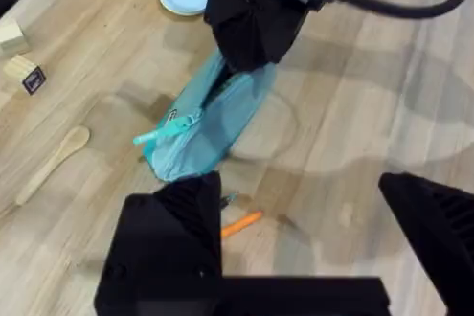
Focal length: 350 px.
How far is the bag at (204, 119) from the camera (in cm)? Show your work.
Actual size ≈ 15.0 cm
Endpoints: (154, 175), (248, 71)
Size in pixels = √((248 - 154)² + (175 - 71)²) = 140 px
Depth = focal length × actual size / size in pixels = 350 × 15.0 / 140 = 37.5 cm
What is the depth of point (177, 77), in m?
0.468
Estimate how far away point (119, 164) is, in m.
0.412
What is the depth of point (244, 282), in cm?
10.0
